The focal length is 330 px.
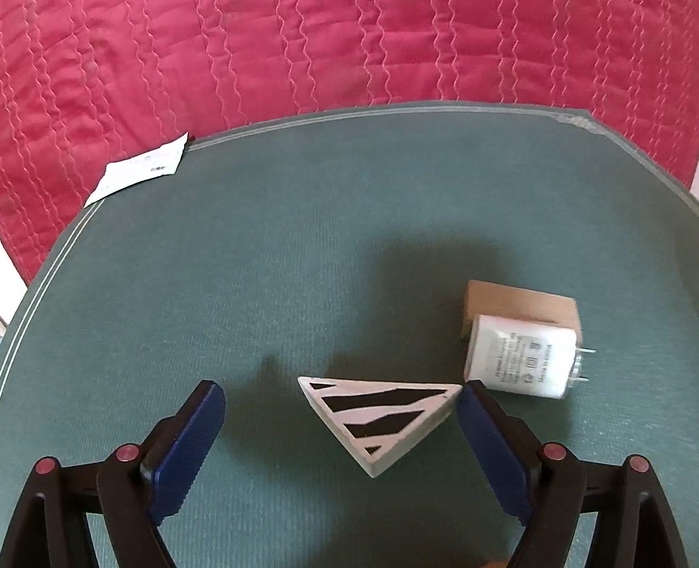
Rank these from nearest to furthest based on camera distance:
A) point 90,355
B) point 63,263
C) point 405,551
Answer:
point 405,551 → point 90,355 → point 63,263

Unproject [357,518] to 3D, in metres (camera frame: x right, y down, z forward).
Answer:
(0.003, 0.086, 0.100)

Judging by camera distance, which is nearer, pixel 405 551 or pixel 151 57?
pixel 405 551

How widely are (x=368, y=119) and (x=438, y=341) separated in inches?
12.22

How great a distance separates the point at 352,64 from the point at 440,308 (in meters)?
0.368

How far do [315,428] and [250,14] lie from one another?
454 millimetres

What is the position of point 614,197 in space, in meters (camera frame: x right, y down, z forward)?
(0.248, -0.082, 0.228)

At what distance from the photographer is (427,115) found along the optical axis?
1.193 ft

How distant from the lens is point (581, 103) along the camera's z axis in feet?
1.302

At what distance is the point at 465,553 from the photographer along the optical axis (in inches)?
3.31

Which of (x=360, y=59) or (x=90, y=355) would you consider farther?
(x=360, y=59)

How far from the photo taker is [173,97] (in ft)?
1.174

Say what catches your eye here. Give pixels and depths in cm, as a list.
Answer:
- white black-striped triangular block (380, 420): 9.9 cm

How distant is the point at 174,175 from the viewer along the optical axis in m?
0.325

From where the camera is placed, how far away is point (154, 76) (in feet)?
1.086

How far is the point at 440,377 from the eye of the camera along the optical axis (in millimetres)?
138

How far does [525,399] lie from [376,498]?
0.076 m

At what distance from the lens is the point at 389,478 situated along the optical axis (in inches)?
4.32
